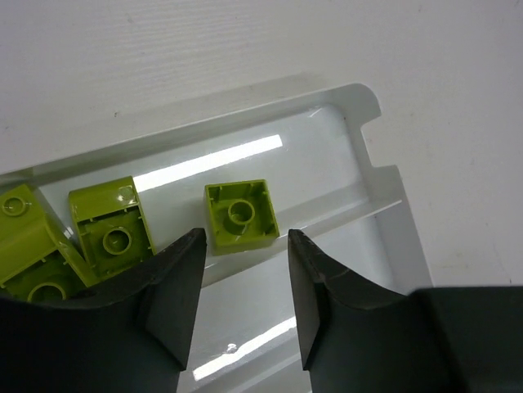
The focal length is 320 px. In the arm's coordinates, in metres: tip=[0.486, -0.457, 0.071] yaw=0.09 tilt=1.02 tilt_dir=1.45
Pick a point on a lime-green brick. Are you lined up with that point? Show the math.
Lime-green brick: at (240, 212)
Going straight down, the gripper lands at: (243, 235)
Gap right in the image ≈ 0.000 m
Gap up in the image ≈ 0.011 m
Image right, in the arm's axes = (cos(yaw), sin(yaw)) = (cos(0.09), sin(0.09)) = (0.996, 0.090)
Image up, in the arm's axes = (-sin(yaw), cos(yaw)) = (-0.090, 0.996)
Move = gap right × image right + gap up × image up = 0.000 × (0.996, 0.090) + 0.011 × (-0.090, 0.996) = (-0.001, 0.011) m
Goal = tip + move = (0.486, -0.457) + (-0.001, 0.011) = (0.485, -0.446) m
Length of the move = √((-0.001)² + 0.011²) = 0.011 m
Lined up (within 0.02 m)? 0.011 < 0.02, so yes
